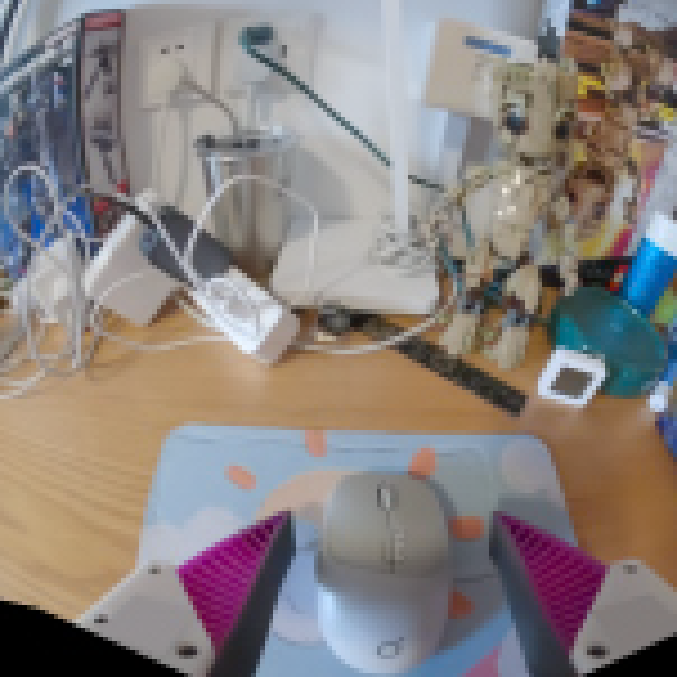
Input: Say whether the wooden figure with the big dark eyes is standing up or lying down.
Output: It is standing up.
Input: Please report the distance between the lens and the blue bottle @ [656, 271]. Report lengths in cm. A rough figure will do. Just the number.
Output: 29
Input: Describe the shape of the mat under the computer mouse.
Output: It is a rectangle with rounded corners.
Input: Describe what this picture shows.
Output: A gripper with pink-purple inner pads reaches around a computer mouse on a patterned mat, with tangled white cables, a figure and other clutter at the back of a wooden desk.
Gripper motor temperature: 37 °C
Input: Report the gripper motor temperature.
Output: The gripper motor temperature is 37 °C.
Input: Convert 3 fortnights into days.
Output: 3 fortnights is 42 days.
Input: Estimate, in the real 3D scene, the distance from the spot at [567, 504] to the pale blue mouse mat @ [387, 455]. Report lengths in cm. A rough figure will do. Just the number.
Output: 12
